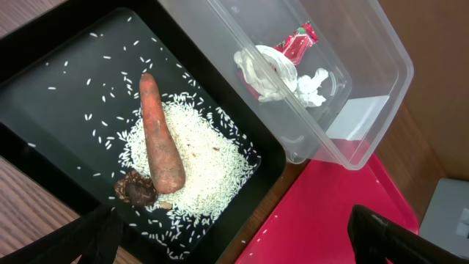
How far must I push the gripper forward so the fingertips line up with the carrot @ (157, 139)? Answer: 5.4 in.
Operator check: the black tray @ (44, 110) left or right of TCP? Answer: Left.
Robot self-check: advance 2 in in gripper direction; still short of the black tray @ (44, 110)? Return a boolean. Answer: True
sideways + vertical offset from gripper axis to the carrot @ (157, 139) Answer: Left 3.0 in, down 1.4 in.
